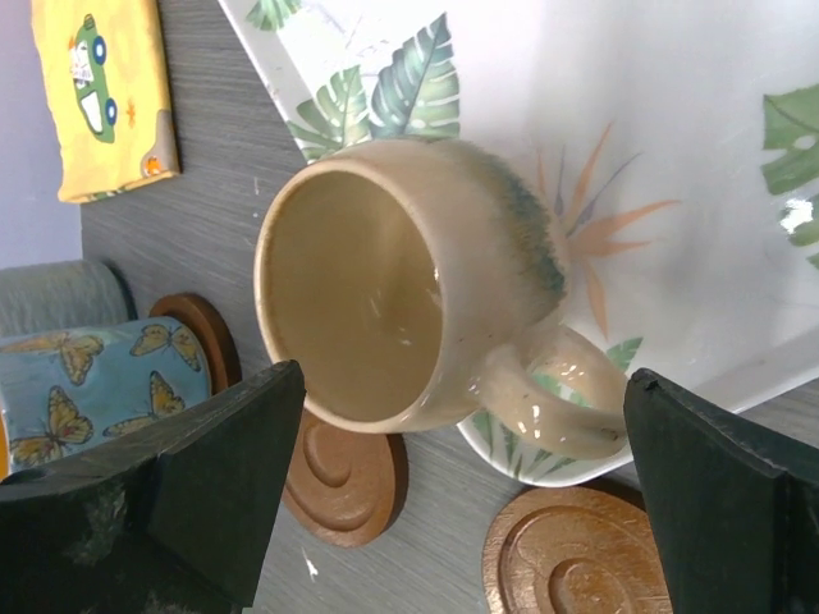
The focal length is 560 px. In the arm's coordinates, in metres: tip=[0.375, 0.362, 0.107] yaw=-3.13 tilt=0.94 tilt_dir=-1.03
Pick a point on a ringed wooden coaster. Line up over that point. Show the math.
Ringed wooden coaster: at (571, 557)
Where the gripper would land: (496, 369)
Offset right in the picture ≈ -0.006 m, ignoring height (the point only appears right of the landing spot because of the viewpoint)
Offset up in the picture ≈ -0.095 m
Picture right, in the arm's axes = (cos(yaw), sin(yaw)) = (cos(-3.13), sin(-3.13)) = (-1.000, -0.012)
Picture up, in the arm's axes = (-sin(yaw), cos(yaw)) = (0.012, -1.000)
Move = offset right × picture right + offset up × picture up = -0.006 × (-1.000, -0.012) + (-0.095) × (0.012, -1.000) = (0.005, 0.095) m
Target = tip + move = (0.375, 0.362) + (0.005, 0.095) = (0.380, 0.457) m
Length of the move = √(0.005² + 0.095²) = 0.095 m
Lined up before the move (within 0.02 m)? 0.095 ≥ 0.02, so no
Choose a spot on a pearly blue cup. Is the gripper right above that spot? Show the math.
Pearly blue cup: at (58, 389)
Where the gripper would land: (496, 369)
Offset right in the picture ≈ -0.266 m
Offset up in the picture ≈ -0.039 m
Picture right, in the arm's axes = (cos(yaw), sin(yaw)) = (cos(-3.13), sin(-3.13)) = (-1.000, -0.012)
Picture up, in the arm's axes = (-sin(yaw), cos(yaw)) = (0.012, -1.000)
Move = offset right × picture right + offset up × picture up = -0.266 × (-1.000, -0.012) + (-0.039) × (0.012, -1.000) = (0.266, 0.042) m
Target = tip + move = (0.375, 0.362) + (0.266, 0.042) = (0.641, 0.404) m
Length of the move = √(0.266² + 0.042²) = 0.269 m
Lined up (within 0.02 m)? 0.269 ≥ 0.02, so no
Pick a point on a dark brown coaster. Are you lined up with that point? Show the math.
Dark brown coaster: at (186, 307)
Where the gripper would land: (496, 369)
Offset right in the picture ≈ -0.288 m
Offset up in the picture ≈ -0.002 m
Picture right, in the arm's axes = (cos(yaw), sin(yaw)) = (cos(-3.13), sin(-3.13)) = (-1.000, -0.012)
Picture up, in the arm's axes = (-sin(yaw), cos(yaw)) = (0.012, -1.000)
Move = offset right × picture right + offset up × picture up = -0.288 × (-1.000, -0.012) + (-0.002) × (0.012, -1.000) = (0.288, 0.005) m
Target = tip + move = (0.375, 0.362) + (0.288, 0.005) = (0.663, 0.367) m
Length of the move = √(0.288² + 0.005²) = 0.288 m
Lined up (within 0.02 m)? 0.288 ≥ 0.02, so no
